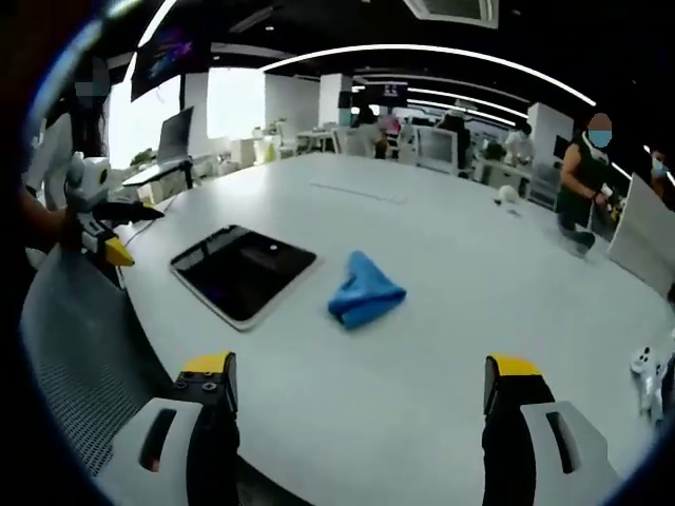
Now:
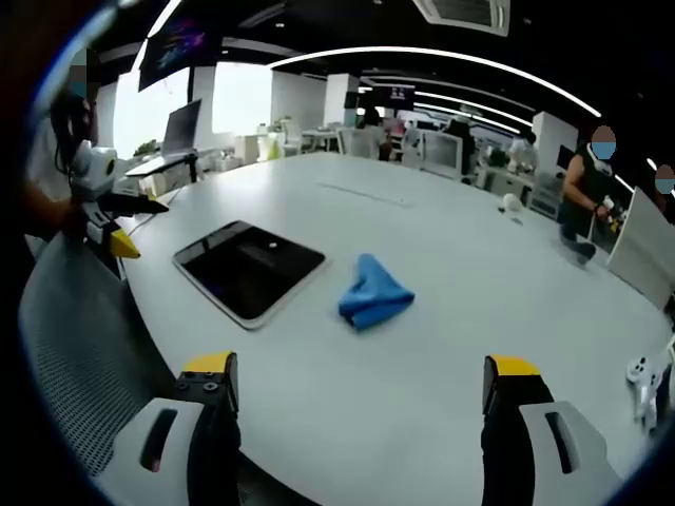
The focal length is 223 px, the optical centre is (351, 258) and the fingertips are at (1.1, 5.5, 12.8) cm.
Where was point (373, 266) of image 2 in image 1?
[364, 263]
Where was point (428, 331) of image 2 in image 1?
[421, 327]
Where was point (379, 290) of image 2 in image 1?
[370, 287]
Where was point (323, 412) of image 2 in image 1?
[315, 411]
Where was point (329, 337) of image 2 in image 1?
[322, 336]
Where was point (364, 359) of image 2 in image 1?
[356, 358]
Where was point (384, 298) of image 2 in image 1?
[375, 295]
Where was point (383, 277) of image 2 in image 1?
[374, 274]
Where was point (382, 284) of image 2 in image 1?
[372, 280]
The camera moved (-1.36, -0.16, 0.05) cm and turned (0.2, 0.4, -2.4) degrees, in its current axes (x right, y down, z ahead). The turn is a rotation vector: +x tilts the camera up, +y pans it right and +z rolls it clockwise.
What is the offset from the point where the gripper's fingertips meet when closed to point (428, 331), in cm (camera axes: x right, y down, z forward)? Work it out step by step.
Same point in image 1: (421, 327)
Lens distortion: too large to triangulate
Depth by eye ≈ 23.4 cm
Right of the camera ≈ 8.8 cm
Down from the camera ≈ 8.4 cm
Offset = (right, down, depth) − fingertips = (8.8, 8.4, 23.4) − (1.1, 5.5, 12.8) = (7.7, 2.9, 10.6) cm
Would the fingertips close on that exact spot? no
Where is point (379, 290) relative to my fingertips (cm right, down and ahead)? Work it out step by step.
Same point in image 1: (370, 287)
Lens distortion: small
With the camera's turn undone = (370, 287) rotated by (-0.2, -0.4, 2.4) degrees = (367, 289)
Disparity in x = 367 − 379 = -12 px
Pixels from centre = 367 − 351 = 16 px
Depth = (focal length × move right − pixels from centre × move ahead) / disparity = (223 × (-1.36) − 16 × 0.05) / (-12) = (-303.28 − 0.8) / (-12) = -304.08 / (-12) = 25.3 cm
Right of the camera = (x − centre x) × depth / focal length = (379 − 351) × 25.3 / 223 = 3.2 cm
Down from the camera = (y − centre y) × depth / focal length = (290 − 258) × 25.3 / 223 = 3.6 cm
Offset = (right, down, depth) − fingertips = (3.2, 3.6, 25.3) − (1.1, 5.5, 12.8) = (2.1, -1.9, 12.5) cm
Would the fingertips close on that exact spot? no
